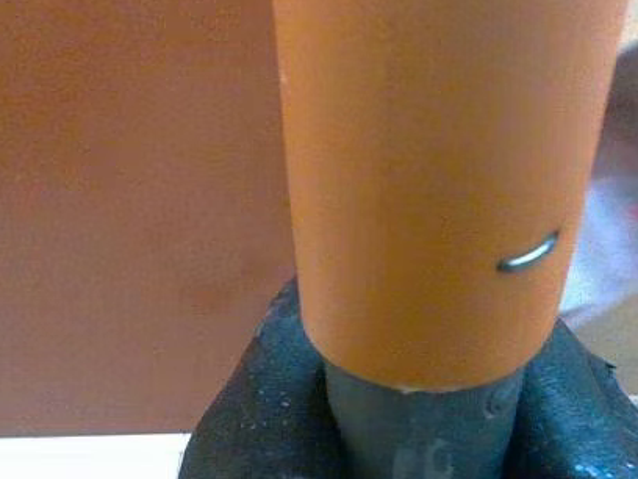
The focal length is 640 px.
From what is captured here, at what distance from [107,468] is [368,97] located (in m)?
0.94

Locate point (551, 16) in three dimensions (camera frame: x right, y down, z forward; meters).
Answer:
(0.018, -0.017, 0.049)

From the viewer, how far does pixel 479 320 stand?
5.4 centimetres

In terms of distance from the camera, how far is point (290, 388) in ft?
0.21

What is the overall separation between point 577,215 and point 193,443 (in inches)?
1.72

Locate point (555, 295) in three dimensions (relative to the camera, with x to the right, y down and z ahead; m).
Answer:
(0.022, 0.005, 0.058)

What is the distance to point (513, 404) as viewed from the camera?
6.3cm

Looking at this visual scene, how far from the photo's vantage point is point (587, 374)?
66 mm

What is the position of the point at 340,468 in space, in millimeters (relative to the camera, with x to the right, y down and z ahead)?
(2, 24, 65)

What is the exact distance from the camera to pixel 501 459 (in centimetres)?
6.6

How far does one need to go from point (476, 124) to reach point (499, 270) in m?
0.01

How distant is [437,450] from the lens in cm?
6.1

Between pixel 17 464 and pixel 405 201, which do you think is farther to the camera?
pixel 17 464

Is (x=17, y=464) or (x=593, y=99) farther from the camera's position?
(x=17, y=464)

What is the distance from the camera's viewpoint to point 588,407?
62mm

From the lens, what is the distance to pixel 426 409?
58 mm

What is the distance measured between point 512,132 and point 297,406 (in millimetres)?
34

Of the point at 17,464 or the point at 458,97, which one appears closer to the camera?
the point at 458,97

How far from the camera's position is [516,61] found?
0.05m
